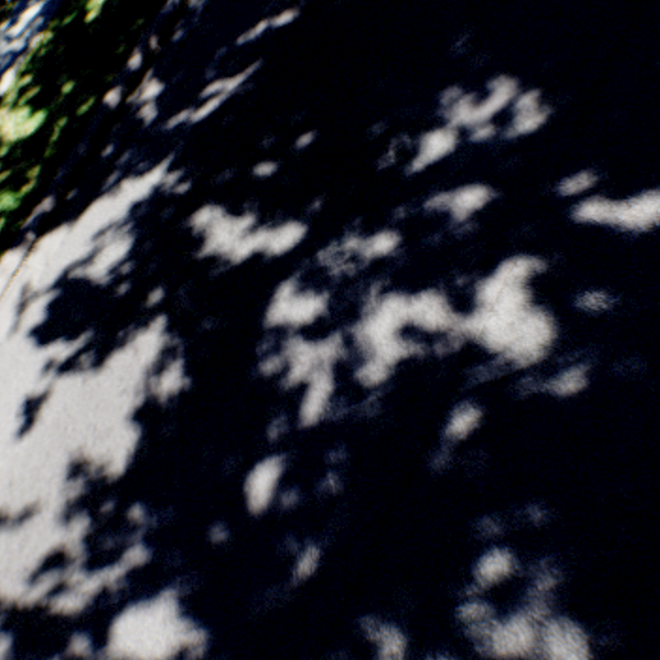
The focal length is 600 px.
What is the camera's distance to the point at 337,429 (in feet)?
12.2

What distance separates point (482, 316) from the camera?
11.2 ft

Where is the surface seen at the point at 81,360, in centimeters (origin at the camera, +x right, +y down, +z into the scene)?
(-200, 20, 503)

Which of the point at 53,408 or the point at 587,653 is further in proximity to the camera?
the point at 53,408

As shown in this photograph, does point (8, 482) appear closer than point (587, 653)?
No

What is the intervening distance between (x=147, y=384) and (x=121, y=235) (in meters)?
1.46

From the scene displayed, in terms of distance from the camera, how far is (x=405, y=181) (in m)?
3.91

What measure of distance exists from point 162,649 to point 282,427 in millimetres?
1447

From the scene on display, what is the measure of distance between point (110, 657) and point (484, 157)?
388cm

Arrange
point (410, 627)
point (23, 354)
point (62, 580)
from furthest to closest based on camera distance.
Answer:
1. point (23, 354)
2. point (62, 580)
3. point (410, 627)

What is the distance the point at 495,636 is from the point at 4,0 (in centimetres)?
941

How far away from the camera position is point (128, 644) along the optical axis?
4.06m

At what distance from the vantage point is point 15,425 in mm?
5206

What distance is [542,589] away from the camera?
2.97 metres

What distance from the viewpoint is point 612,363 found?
119 inches

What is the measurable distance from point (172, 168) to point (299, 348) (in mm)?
2266

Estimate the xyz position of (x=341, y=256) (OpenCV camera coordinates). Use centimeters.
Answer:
(8, -51, 402)

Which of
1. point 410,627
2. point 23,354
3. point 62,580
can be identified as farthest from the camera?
point 23,354

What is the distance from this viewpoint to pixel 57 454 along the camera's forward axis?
191 inches

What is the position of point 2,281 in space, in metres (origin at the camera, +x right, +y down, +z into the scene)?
(-3.08, -0.50, 5.79)

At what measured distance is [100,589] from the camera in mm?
4285

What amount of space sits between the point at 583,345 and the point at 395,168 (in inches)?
66.8

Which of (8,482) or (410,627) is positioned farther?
(8,482)
